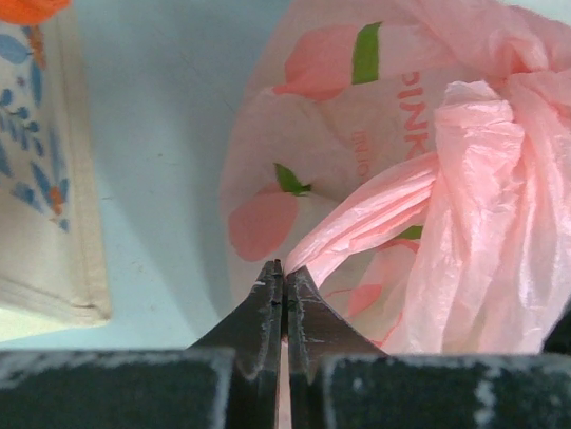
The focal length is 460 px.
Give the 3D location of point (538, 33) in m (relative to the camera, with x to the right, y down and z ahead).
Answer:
(0.108, -0.077, 0.191)

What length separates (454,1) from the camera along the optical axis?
0.203 m

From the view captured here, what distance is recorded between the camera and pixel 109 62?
35.6 centimetres

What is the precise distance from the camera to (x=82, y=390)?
0.033 meters

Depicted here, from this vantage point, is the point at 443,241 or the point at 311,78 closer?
the point at 443,241

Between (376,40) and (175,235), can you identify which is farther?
(175,235)

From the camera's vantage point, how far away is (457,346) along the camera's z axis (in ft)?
0.540

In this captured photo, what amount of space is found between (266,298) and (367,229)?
0.054m

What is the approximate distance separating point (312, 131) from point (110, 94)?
0.183m

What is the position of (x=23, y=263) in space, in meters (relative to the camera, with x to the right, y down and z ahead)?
(-0.127, 0.024, 0.220)

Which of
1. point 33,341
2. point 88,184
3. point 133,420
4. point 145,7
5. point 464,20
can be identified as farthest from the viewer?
point 145,7

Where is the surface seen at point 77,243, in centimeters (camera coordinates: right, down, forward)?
(-13.7, 1.9, 30.1)

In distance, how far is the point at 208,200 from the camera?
34.4cm

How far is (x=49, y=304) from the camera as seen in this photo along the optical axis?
0.797ft

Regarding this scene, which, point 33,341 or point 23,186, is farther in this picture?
point 33,341

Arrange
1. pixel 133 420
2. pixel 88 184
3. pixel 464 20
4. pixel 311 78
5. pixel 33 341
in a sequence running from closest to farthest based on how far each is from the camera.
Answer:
pixel 133 420 → pixel 464 20 → pixel 311 78 → pixel 33 341 → pixel 88 184

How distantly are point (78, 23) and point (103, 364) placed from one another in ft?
1.287

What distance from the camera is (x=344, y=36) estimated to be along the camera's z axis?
238mm

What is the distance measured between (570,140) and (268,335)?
0.140 m

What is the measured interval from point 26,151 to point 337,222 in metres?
0.184

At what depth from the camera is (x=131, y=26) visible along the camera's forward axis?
0.370m

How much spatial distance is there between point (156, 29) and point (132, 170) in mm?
126

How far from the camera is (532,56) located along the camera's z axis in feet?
0.612
